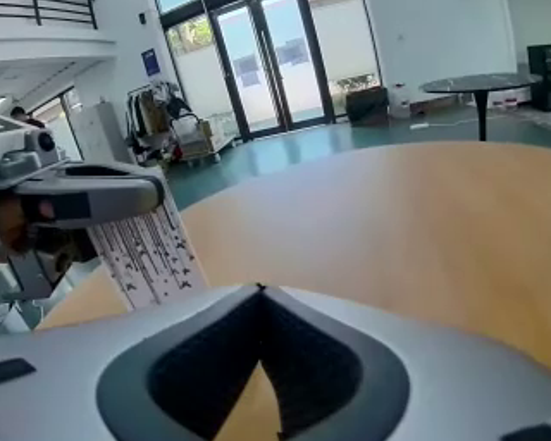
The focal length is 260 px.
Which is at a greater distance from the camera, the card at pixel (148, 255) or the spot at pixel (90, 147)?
spot at pixel (90, 147)
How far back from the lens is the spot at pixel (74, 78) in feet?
12.4
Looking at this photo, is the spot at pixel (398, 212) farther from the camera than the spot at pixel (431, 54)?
No
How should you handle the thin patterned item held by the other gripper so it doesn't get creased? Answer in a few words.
Grip it gently without bending it.
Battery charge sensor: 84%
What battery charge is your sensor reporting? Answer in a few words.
84%
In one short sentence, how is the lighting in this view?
The room is brightly lit by daylight coming through the glass doors and windows.
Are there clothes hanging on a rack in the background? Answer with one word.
Yes
